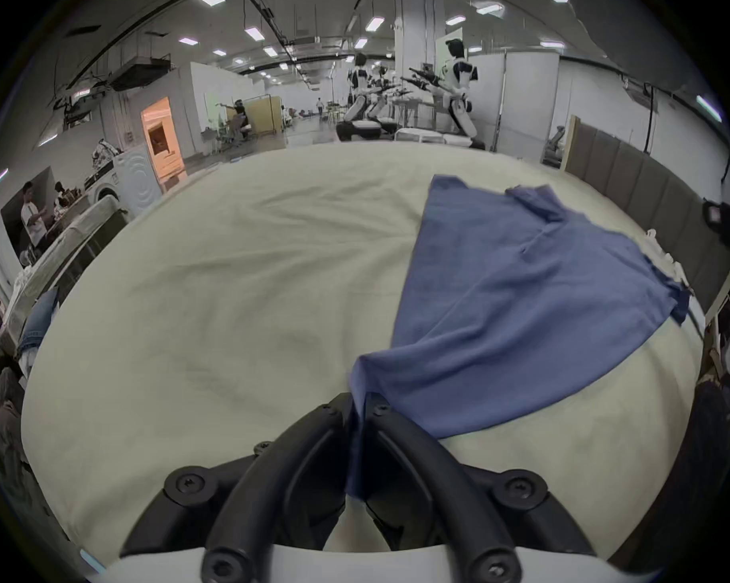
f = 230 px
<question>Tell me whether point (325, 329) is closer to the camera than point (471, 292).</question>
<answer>Yep.</answer>
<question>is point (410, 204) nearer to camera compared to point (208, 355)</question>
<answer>Nope.</answer>
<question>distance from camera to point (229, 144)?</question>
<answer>4749 millimeters.</answer>
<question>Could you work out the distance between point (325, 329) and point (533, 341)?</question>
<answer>181 millimeters.</answer>
